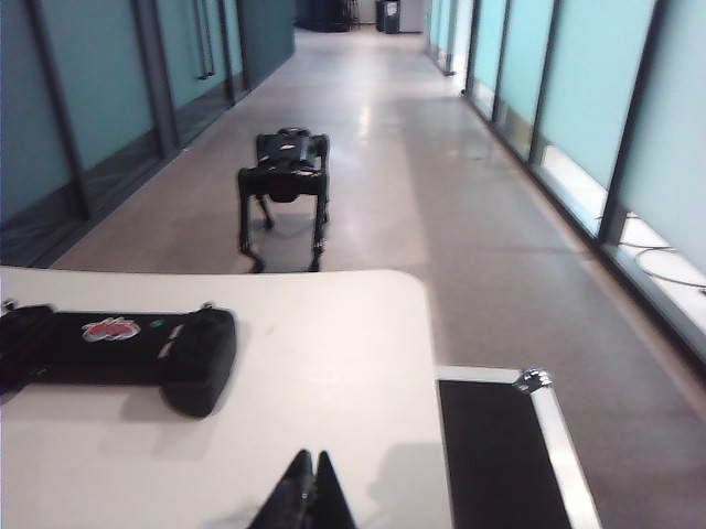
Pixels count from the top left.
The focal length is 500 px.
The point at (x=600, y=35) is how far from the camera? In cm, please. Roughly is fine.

215

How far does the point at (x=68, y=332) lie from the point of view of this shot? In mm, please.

441

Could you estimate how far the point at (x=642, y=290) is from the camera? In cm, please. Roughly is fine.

175

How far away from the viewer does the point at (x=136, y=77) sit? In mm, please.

2758

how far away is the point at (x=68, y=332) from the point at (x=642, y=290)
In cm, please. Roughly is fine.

180

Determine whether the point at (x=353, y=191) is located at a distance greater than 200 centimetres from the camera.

Yep

